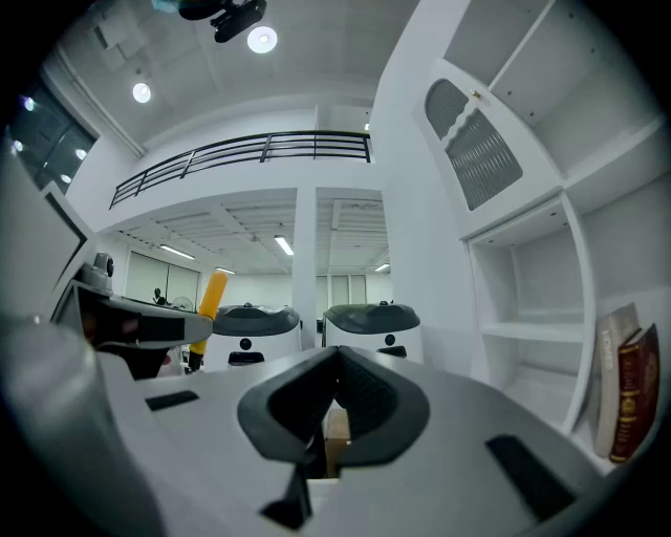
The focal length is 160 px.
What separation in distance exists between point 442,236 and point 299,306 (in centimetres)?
130.8

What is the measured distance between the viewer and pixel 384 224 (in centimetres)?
315.0

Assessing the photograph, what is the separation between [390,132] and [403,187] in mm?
753

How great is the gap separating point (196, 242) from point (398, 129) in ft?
16.602

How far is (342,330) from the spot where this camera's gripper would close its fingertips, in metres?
0.689

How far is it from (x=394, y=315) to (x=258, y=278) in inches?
246.85

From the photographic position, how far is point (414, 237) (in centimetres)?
114.6

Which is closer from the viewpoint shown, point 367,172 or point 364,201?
point 367,172

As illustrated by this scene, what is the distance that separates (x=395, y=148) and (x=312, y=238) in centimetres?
125.7

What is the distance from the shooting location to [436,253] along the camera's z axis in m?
0.880

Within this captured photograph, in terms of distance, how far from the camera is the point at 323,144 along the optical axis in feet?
7.278

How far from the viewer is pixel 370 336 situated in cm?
69.5

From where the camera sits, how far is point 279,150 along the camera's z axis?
2.137 metres

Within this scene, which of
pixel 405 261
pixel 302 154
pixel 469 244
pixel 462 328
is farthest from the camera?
pixel 302 154

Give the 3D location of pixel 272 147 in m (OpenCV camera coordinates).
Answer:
(-1.082, -1.981, 2.131)

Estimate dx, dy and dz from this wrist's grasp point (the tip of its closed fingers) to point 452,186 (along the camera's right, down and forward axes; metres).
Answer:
(0.366, -0.309, 0.295)

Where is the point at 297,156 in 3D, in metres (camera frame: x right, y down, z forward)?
(-0.626, -1.712, 2.116)

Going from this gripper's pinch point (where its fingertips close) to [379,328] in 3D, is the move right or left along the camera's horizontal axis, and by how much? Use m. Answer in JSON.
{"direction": "right", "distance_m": 0.202}

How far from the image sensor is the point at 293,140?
2.172 meters

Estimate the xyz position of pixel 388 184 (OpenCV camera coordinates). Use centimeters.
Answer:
(56.8, -93.9, 161.5)

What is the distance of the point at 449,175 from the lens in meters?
0.406

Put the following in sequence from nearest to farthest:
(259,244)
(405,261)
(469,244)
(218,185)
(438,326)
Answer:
(469,244) → (438,326) → (405,261) → (218,185) → (259,244)

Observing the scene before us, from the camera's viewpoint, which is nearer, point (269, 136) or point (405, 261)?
point (405, 261)

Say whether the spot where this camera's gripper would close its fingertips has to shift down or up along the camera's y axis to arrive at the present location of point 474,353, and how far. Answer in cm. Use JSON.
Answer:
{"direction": "down", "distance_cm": 18.9}

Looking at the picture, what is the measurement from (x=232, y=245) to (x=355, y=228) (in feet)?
10.929

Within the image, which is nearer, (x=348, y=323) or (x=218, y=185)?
(x=348, y=323)

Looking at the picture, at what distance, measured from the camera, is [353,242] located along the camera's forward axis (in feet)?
12.995
